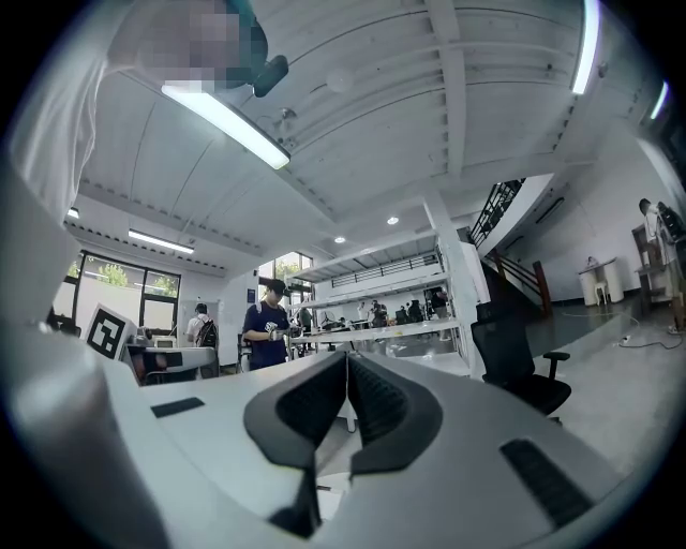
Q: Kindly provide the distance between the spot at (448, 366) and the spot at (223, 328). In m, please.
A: 4.74m
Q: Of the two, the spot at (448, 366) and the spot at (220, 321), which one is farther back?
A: the spot at (220, 321)
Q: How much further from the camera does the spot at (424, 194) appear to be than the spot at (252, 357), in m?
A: 0.54m
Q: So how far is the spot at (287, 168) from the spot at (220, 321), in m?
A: 4.04m
